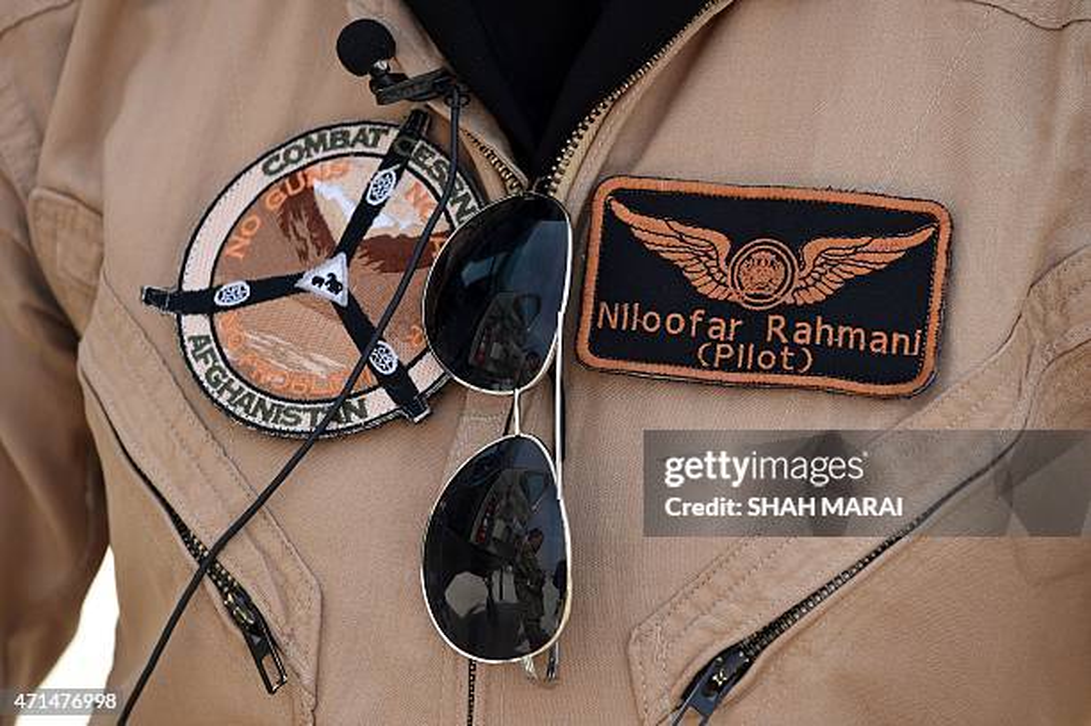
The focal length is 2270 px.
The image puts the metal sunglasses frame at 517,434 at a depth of 25.1 inches.
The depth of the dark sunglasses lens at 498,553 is 24.6 inches.
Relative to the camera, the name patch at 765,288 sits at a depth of 25.3 inches.
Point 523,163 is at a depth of 26.7 inches.
